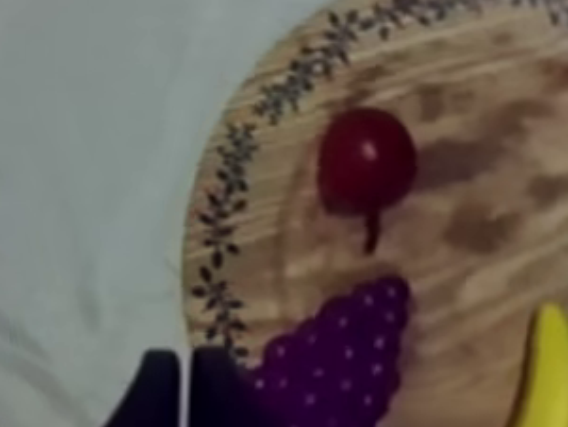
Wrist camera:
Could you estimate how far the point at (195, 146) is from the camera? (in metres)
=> Roughly 0.432 m.
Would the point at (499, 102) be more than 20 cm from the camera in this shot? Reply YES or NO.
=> YES.
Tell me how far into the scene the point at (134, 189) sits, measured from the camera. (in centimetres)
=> Roughly 43.7 cm.
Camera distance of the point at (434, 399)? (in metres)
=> Roughly 0.373 m.
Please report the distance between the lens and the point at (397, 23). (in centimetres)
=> Roughly 40.3 cm.
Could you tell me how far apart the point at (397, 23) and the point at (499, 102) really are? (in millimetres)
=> Roughly 72 mm.
